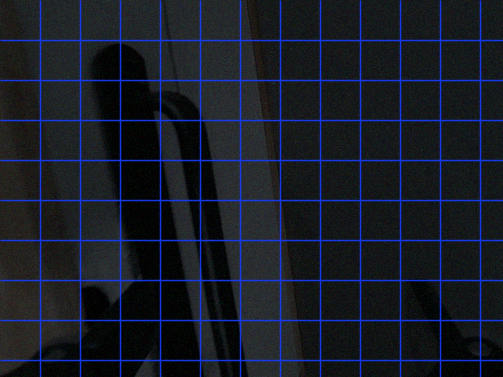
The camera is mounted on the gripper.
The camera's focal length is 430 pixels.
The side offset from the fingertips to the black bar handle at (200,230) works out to 1.4 in to the left.
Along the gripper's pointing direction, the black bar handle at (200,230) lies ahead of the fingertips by 0.7 in.
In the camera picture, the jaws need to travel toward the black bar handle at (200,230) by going up.
